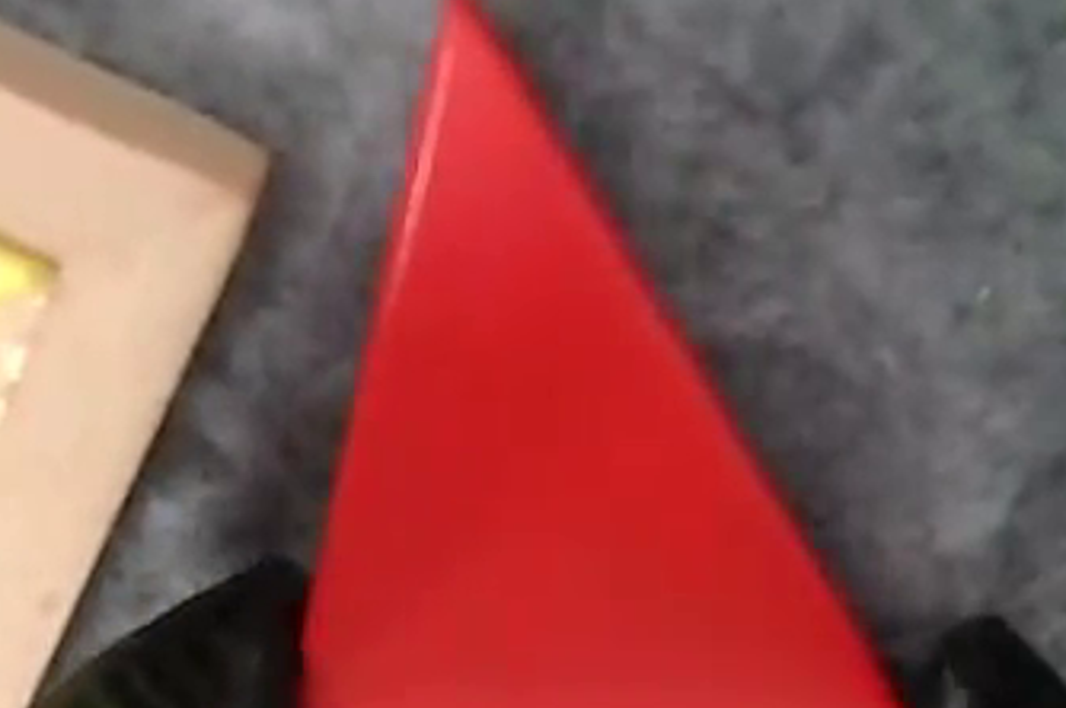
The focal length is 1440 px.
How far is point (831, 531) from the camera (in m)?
0.11
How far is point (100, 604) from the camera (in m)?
0.12
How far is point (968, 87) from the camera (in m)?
0.09
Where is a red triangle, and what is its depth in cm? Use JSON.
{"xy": [592, 668], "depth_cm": 10.9}
